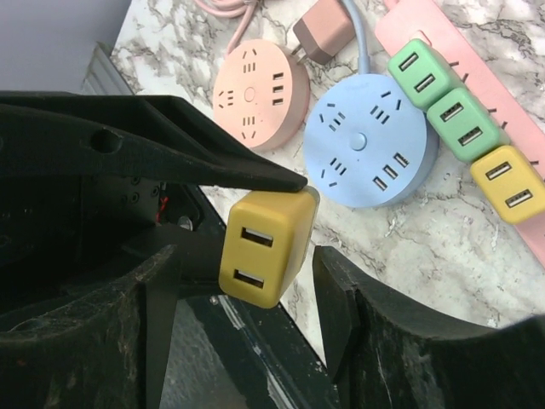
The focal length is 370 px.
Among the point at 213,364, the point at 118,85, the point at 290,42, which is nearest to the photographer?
the point at 290,42

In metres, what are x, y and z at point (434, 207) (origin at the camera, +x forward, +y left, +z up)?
(0.294, -0.128, -0.002)

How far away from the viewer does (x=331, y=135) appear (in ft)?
1.038

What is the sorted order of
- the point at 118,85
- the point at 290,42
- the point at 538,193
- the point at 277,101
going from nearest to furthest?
1. the point at 538,193
2. the point at 277,101
3. the point at 290,42
4. the point at 118,85

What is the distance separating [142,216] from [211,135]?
0.058 meters

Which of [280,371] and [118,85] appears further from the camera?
[118,85]

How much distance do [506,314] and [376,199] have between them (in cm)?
12.2

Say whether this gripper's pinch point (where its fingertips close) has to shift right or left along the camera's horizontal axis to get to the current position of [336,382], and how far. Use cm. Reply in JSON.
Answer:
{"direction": "right", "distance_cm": 2.9}

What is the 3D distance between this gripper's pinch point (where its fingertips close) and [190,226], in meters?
0.340

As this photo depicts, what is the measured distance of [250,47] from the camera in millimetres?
369

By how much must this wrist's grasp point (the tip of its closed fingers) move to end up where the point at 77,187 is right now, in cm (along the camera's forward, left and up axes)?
(0.1, 7.0, 2.7)

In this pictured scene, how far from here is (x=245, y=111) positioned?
376 millimetres

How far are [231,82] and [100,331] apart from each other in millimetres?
351

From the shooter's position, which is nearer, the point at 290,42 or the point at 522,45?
the point at 522,45

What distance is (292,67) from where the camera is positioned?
0.343 m

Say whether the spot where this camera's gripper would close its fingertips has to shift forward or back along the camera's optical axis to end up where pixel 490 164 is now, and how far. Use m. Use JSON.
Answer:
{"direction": "forward", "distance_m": 0.056}

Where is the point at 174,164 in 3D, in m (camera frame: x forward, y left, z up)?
(0.133, 0.036, 0.015)

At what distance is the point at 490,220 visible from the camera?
0.887ft

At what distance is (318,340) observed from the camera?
0.366 m

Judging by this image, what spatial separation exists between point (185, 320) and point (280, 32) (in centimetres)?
37.4

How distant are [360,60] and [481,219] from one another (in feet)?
0.519

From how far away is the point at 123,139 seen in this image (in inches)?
4.87

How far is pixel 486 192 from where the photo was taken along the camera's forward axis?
0.207 metres

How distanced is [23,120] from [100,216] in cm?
6.7

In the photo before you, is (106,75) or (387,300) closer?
(387,300)

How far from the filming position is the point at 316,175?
1.075 feet

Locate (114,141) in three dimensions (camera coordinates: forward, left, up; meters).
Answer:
(0.124, 0.054, 0.022)
